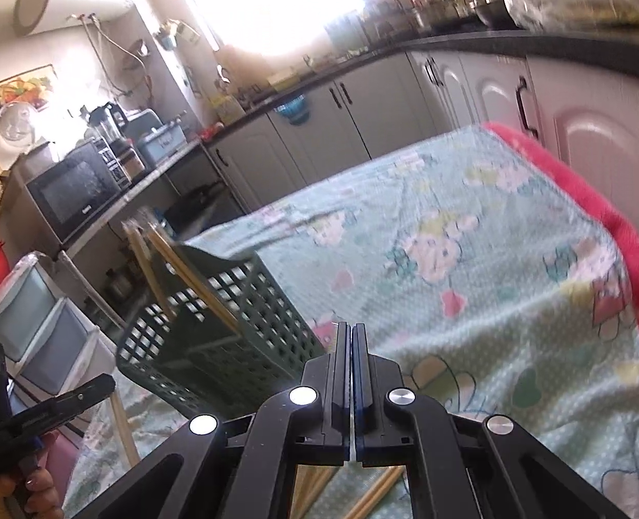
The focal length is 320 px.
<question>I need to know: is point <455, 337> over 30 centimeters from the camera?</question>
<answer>no</answer>
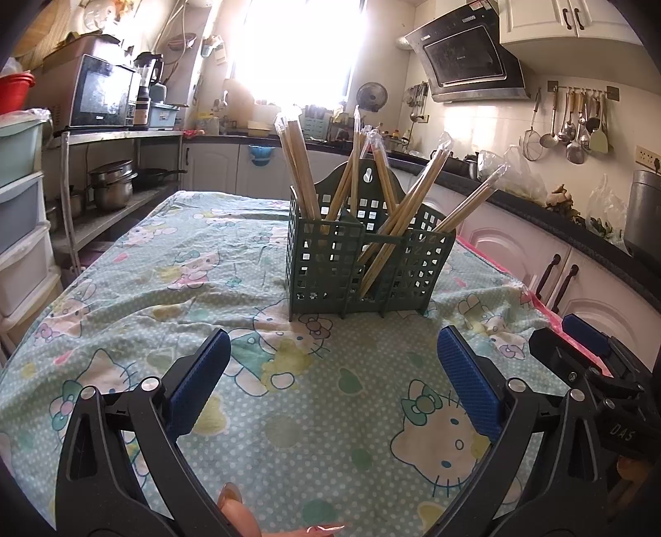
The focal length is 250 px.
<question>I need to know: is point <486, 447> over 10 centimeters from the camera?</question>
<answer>yes</answer>
